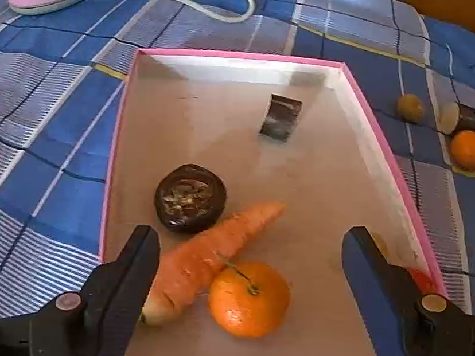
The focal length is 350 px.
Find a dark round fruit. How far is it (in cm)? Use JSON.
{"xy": [190, 198], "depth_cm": 19.8}
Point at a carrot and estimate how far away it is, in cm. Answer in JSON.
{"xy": [190, 268], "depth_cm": 16.4}
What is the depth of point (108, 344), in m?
0.065
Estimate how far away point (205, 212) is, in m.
0.196
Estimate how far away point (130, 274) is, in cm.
8.7
